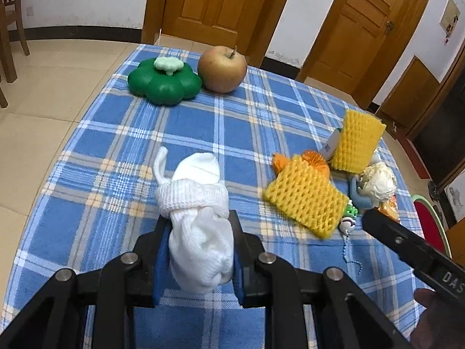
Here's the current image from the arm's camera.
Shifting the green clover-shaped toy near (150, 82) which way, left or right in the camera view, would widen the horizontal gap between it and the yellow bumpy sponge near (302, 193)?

left

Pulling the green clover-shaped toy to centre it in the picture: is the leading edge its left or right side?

right

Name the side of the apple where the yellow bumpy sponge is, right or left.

right

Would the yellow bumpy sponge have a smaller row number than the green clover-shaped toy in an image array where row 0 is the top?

no

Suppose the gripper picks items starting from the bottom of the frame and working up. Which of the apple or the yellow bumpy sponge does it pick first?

the yellow bumpy sponge

